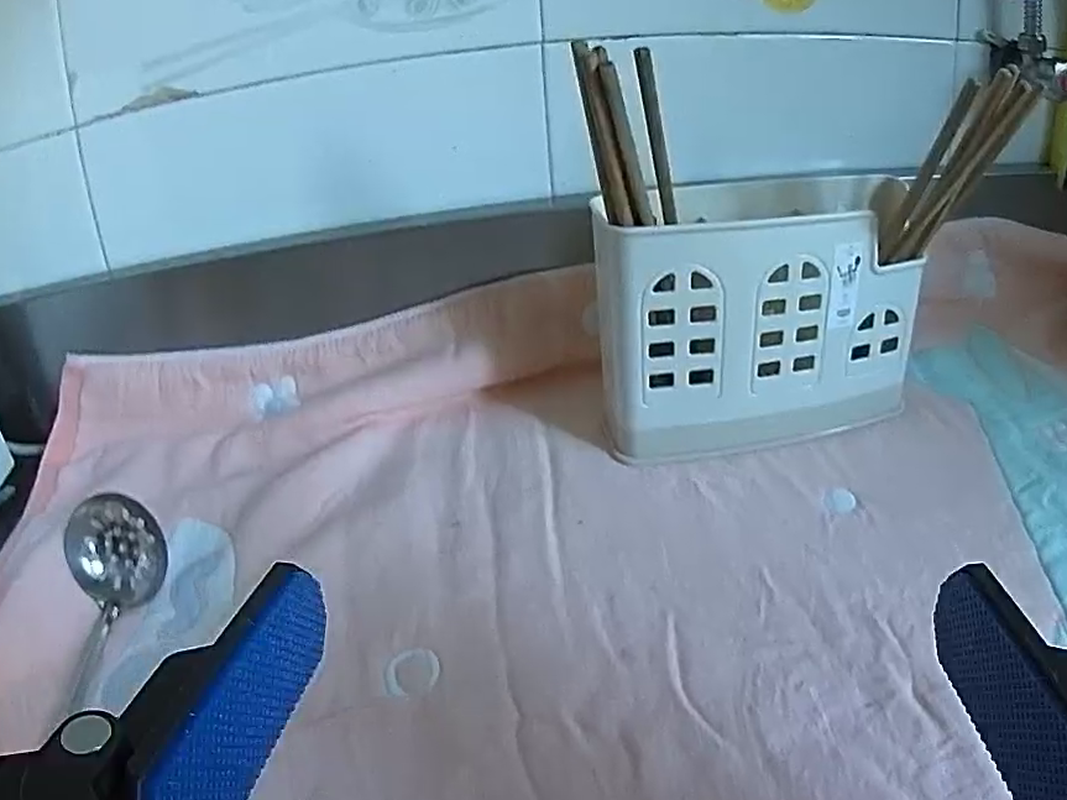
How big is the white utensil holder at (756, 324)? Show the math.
Real span ≈ 15.6 cm
Edges: (750, 182), (773, 444)
Apparent span = √((773 − 750)² + (444 − 182)²) = 263 px
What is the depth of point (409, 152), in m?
0.479
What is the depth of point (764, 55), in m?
0.508
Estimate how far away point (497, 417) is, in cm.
48.1
